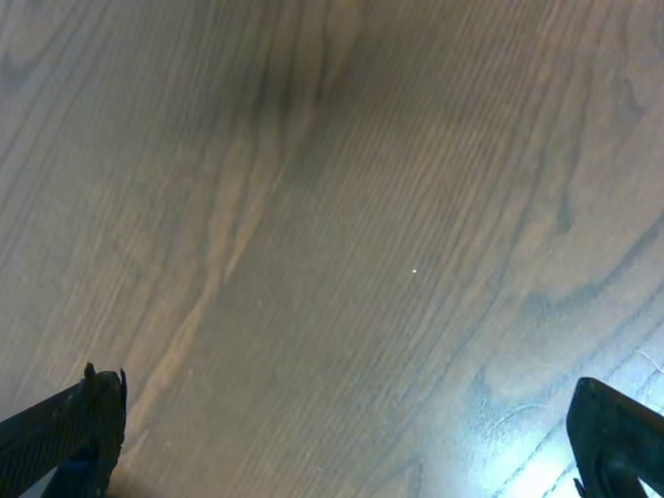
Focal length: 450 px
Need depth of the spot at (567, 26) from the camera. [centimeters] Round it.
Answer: 26 centimeters
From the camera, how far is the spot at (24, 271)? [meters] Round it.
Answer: 0.40 meters
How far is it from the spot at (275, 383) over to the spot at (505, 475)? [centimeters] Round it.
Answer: 16 centimeters
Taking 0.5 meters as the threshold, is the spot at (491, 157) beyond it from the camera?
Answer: No
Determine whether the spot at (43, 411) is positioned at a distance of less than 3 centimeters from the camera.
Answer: No
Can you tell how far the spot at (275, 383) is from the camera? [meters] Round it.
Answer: 0.33 meters
